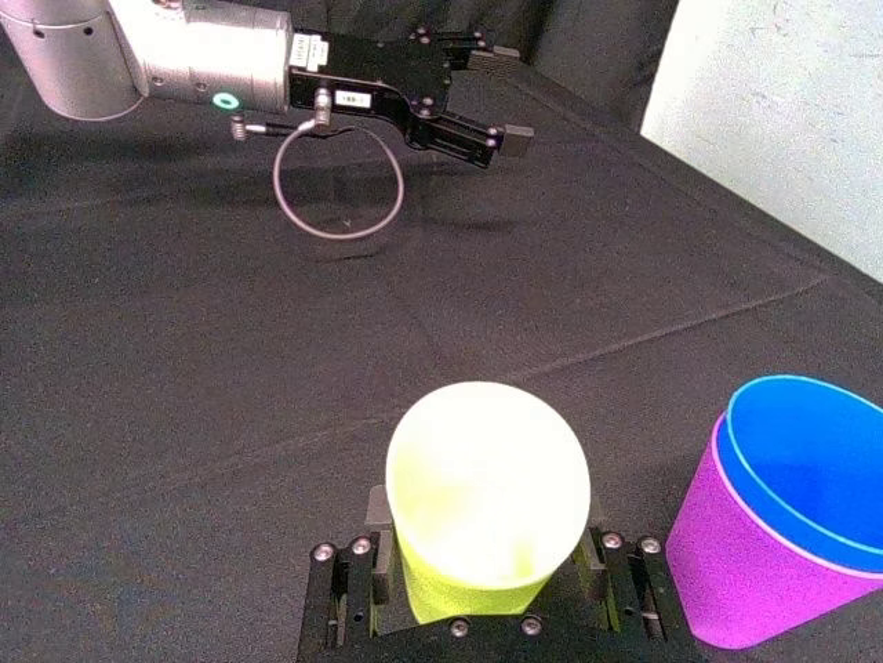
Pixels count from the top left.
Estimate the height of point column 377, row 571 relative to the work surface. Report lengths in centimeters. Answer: approximately 7.8 centimetres
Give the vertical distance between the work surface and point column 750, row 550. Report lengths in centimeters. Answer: approximately 7.0 centimetres
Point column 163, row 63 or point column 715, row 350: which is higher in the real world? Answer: point column 163, row 63
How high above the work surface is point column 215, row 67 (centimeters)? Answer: approximately 11.3 centimetres
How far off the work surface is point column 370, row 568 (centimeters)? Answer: approximately 8.0 centimetres
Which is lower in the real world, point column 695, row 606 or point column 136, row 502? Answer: point column 136, row 502
